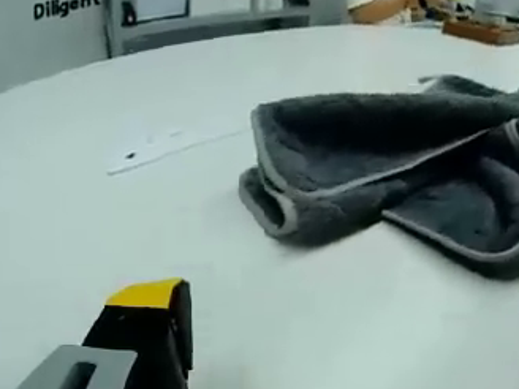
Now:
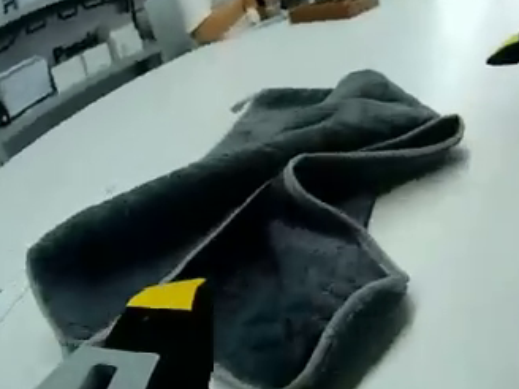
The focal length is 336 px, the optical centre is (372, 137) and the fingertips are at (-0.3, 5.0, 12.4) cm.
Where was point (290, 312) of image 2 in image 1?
[501, 213]
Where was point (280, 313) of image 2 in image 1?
[489, 215]
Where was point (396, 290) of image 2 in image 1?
out of view
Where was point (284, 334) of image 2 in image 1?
[492, 226]
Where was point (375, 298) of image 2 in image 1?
out of view
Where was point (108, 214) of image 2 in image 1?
[352, 105]
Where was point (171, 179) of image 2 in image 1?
[409, 99]
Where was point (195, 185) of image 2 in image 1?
[430, 111]
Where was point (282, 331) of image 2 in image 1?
[490, 224]
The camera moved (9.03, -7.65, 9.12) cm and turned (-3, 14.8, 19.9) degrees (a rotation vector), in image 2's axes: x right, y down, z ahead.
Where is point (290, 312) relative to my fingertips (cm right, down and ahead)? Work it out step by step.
Same point in image 1: (501, 213)
Lens distortion: too large to triangulate
Depth by eye ≈ 15.9 cm
Right of the camera ≈ -4.4 cm
Down from the camera ≈ 9.4 cm
From the fingertips = (right, down, depth) - fingertips = (-4.4, 9.4, 15.9) - (-0.3, 5.0, 12.4) = (-4.1, 4.4, 3.5) cm
Between the fingers? no
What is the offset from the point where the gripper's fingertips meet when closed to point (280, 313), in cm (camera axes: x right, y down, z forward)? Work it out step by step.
Same point in image 1: (489, 215)
Lens distortion: too large to triangulate
Depth by eye ≈ 16.4 cm
Right of the camera ≈ -5.1 cm
Down from the camera ≈ 9.9 cm
From the fingertips = (right, down, depth) - fingertips = (-5.1, 9.9, 16.4) - (-0.3, 5.0, 12.4) = (-4.8, 4.9, 4.0) cm
Between the fingers? no
